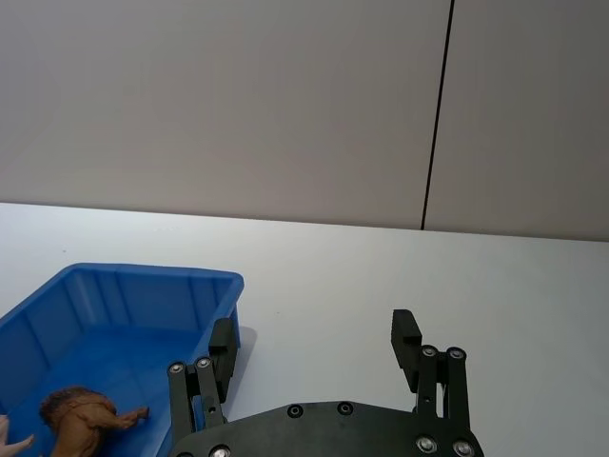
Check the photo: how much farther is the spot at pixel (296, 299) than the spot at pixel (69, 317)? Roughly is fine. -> About 0.07 meters.
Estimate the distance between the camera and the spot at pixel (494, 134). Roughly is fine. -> About 0.49 meters.
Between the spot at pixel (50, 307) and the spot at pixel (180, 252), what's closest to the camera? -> The spot at pixel (50, 307).
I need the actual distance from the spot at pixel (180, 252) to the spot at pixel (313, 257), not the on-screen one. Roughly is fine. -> About 0.19 meters.
